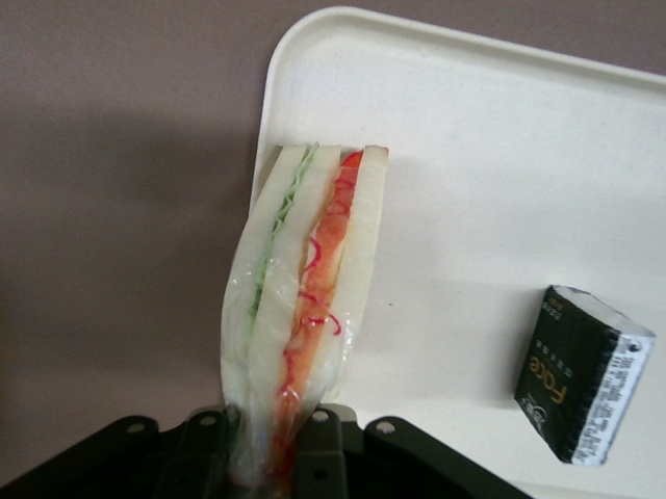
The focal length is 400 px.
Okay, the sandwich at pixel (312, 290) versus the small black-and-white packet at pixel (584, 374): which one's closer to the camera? The sandwich
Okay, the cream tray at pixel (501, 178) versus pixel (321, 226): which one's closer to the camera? Pixel (321, 226)
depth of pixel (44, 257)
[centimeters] 21.7 cm
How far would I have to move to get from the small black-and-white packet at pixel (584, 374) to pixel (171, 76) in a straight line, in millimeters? 242 mm
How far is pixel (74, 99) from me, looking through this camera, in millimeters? 196 mm
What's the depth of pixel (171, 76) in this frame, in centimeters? 19.4 cm
